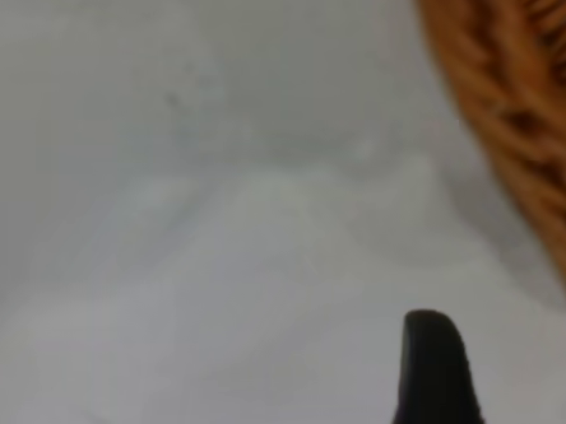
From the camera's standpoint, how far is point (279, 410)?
28.3 centimetres

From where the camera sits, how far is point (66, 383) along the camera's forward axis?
26.3cm

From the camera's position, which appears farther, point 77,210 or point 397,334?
point 397,334

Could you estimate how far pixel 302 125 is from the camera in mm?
236

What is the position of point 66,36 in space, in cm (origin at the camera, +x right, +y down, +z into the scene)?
(-5.9, -4.8, 21.5)

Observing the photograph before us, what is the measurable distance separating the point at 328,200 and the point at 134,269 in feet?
0.213

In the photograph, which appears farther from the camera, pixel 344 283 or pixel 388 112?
pixel 344 283

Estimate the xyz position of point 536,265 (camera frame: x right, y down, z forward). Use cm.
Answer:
(8.8, 1.9, 27.2)

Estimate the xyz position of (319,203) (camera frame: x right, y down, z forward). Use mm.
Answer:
(12, -3, 249)

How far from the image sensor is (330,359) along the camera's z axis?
0.276 meters

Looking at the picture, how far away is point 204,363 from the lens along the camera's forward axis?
0.269m

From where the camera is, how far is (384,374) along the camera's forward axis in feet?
0.929

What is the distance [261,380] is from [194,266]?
52mm

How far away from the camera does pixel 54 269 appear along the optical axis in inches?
9.63

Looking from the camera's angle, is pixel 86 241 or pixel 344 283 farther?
pixel 344 283

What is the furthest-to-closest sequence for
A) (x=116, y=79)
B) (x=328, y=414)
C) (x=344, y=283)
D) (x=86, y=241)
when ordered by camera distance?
1. (x=328, y=414)
2. (x=344, y=283)
3. (x=86, y=241)
4. (x=116, y=79)

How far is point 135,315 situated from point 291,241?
56mm

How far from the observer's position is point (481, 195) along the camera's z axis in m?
0.256

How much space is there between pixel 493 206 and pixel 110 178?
0.124m

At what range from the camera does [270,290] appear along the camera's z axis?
260 millimetres

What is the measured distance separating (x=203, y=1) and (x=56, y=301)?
0.105m

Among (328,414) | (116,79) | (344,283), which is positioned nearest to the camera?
(116,79)

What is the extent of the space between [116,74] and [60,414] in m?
0.120
